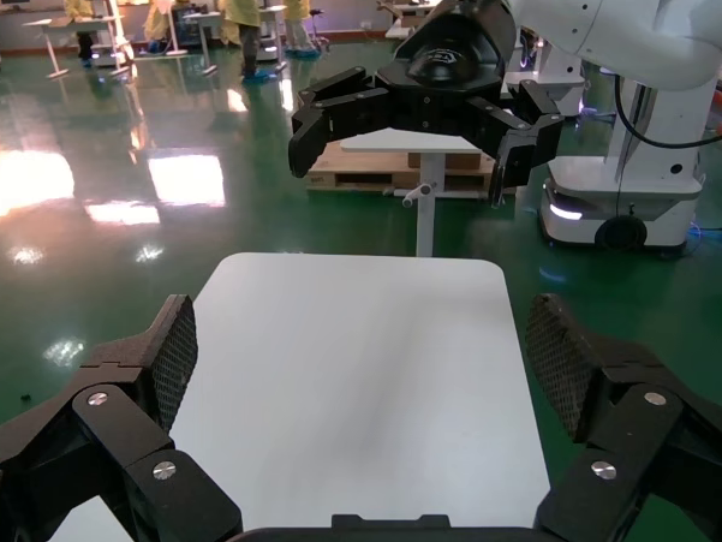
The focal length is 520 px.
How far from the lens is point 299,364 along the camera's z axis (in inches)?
30.85

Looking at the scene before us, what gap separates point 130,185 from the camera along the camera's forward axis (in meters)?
3.294

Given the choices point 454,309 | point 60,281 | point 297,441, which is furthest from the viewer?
point 60,281

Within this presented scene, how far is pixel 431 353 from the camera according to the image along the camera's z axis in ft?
2.727

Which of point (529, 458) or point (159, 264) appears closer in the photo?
point (529, 458)

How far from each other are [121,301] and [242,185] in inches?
51.16

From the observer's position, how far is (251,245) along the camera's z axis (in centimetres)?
276.8

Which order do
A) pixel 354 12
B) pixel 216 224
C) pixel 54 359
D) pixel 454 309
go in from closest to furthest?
pixel 454 309 < pixel 54 359 < pixel 216 224 < pixel 354 12

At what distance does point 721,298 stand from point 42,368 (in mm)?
2759

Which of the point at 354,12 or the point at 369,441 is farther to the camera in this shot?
the point at 354,12

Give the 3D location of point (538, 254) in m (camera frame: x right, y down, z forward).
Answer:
(0.815, -0.076, 2.489)

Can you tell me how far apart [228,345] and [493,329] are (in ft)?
1.431

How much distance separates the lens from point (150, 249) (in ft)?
8.820

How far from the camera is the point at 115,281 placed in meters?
2.439

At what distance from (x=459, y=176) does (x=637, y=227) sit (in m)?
0.988

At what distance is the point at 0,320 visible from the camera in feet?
7.135

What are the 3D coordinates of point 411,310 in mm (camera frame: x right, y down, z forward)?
(85, 70, 921)

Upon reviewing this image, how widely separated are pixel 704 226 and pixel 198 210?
8.904 ft

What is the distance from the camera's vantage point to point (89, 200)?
10.195ft

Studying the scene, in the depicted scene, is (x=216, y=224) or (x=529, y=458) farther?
(x=216, y=224)

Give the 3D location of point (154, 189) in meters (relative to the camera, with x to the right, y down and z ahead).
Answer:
(-1.330, -0.525, 3.267)

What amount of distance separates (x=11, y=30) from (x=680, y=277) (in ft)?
24.084

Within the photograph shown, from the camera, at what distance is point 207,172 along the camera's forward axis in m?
3.512
